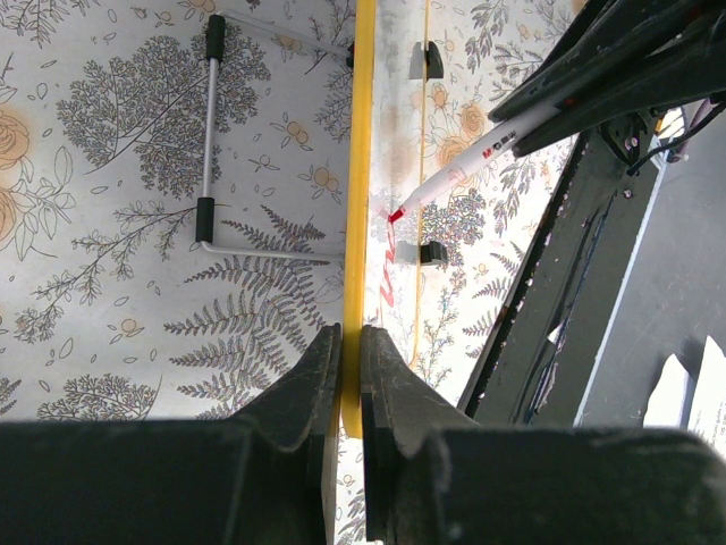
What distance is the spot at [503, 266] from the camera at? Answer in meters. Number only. 0.429
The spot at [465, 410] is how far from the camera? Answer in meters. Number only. 0.400
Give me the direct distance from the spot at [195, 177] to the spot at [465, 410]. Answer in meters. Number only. 0.273
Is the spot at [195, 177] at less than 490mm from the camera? Yes.
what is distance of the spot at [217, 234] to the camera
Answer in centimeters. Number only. 30.1
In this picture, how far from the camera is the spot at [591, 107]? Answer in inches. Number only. 6.7
